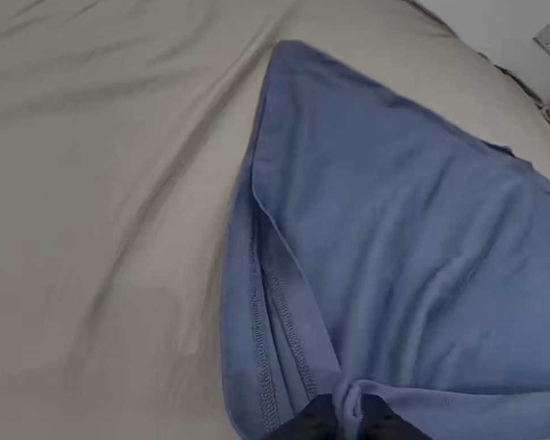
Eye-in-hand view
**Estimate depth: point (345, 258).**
23.3 cm

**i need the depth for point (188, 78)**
29.9 cm

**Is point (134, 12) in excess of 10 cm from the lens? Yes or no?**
yes

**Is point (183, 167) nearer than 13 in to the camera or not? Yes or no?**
yes

